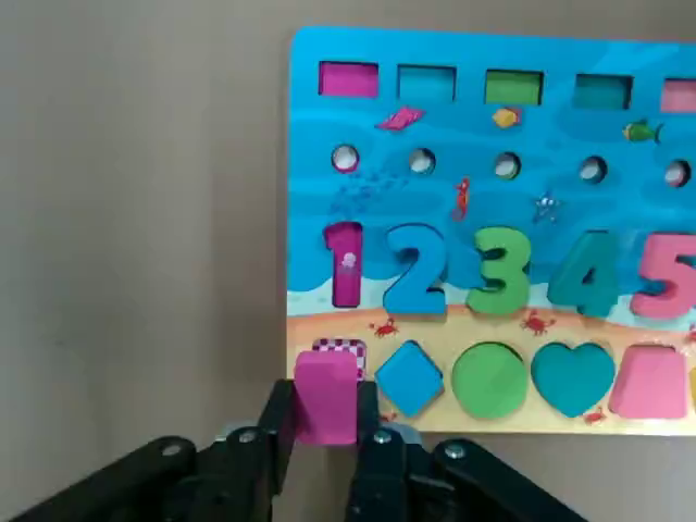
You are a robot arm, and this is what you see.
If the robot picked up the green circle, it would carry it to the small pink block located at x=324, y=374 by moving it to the left in the frame.
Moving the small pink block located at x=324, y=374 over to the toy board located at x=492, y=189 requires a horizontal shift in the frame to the right.
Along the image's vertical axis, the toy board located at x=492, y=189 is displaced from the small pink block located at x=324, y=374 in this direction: up.
